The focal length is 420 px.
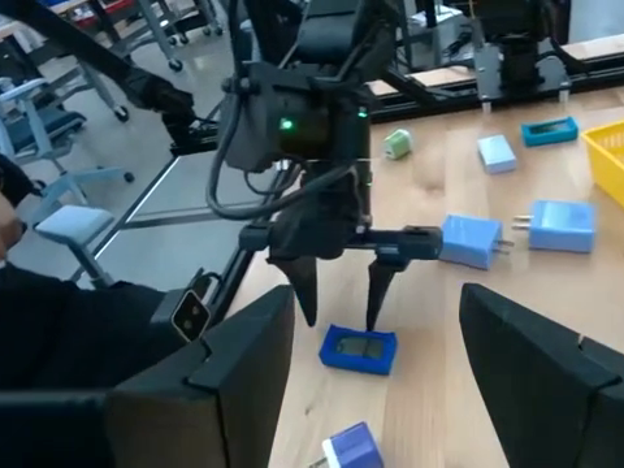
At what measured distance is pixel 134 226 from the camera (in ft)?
8.18

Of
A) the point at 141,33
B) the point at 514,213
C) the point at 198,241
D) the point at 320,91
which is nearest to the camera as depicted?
the point at 320,91

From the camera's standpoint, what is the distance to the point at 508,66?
0.60 metres

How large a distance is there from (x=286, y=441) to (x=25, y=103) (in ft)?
9.24

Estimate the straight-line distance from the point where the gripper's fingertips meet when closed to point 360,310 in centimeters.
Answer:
31.1

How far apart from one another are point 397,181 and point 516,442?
499 mm

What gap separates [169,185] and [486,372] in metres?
2.87

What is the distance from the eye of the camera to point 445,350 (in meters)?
0.35

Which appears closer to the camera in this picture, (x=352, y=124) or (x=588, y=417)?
(x=588, y=417)

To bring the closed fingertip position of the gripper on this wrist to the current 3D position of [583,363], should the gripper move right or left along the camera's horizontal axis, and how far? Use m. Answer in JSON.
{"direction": "right", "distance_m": 0.023}

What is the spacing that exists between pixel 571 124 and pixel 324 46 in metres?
0.37

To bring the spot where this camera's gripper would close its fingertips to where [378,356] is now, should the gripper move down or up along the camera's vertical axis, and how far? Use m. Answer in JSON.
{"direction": "down", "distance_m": 0.086}

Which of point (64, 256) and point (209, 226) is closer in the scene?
point (209, 226)

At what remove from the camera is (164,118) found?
2.657 feet

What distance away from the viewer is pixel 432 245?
0.32 metres

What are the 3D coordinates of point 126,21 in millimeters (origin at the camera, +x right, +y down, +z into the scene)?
(-2125, -2451, 4989)

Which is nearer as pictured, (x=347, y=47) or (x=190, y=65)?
(x=347, y=47)

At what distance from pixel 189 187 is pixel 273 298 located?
2.68m

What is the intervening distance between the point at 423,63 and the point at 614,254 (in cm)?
267.1

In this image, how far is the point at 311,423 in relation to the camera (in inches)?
13.35

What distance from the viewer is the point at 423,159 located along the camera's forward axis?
0.58 metres

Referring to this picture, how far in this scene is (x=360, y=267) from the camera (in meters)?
0.46

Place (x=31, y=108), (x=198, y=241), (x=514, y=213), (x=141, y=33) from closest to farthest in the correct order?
1. (x=514, y=213)
2. (x=198, y=241)
3. (x=31, y=108)
4. (x=141, y=33)

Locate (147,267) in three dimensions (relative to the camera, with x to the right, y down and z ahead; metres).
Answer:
(-0.799, 0.162, 2.124)

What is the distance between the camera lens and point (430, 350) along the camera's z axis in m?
0.35

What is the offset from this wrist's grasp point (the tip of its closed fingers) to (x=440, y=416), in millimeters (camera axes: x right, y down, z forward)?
(77, 119, 201)

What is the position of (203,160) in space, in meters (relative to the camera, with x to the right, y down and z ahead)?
(-0.727, -0.497, 2.909)
